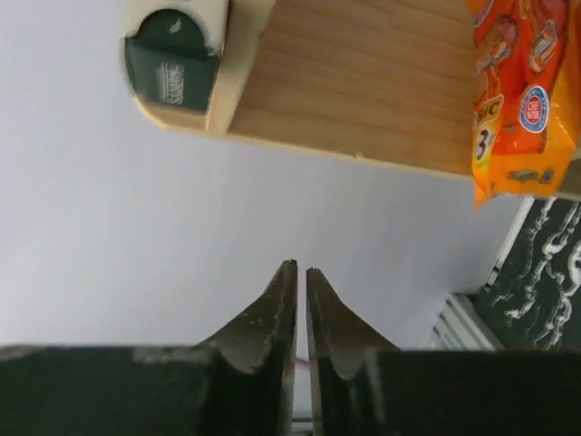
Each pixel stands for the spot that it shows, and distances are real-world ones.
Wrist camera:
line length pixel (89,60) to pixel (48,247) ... 24.2 cm
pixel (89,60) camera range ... 45.0 cm
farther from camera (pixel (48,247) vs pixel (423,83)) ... Pixel (48,247)
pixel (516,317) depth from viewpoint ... 54.9 cm
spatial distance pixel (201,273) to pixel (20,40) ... 33.6 cm
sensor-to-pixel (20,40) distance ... 43.2 cm
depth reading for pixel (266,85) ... 28.8 cm
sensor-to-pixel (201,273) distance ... 59.7 cm
